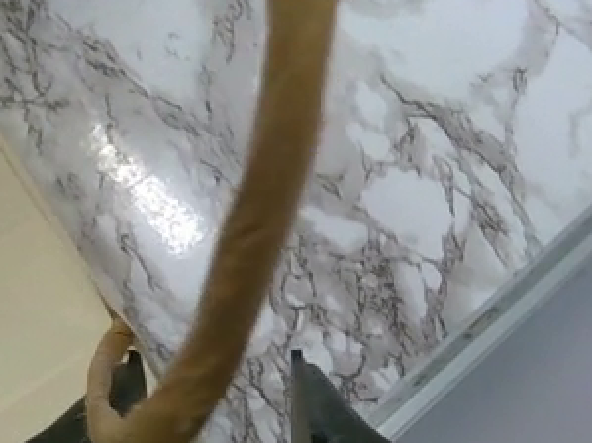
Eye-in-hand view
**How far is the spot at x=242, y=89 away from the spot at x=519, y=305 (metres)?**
approximately 0.205 m

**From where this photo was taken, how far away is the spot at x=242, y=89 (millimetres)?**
approximately 400 mm

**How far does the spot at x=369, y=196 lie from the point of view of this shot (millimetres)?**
approximately 423 mm

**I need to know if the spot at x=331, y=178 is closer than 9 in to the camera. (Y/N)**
N

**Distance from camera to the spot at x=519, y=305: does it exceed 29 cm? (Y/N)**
Y

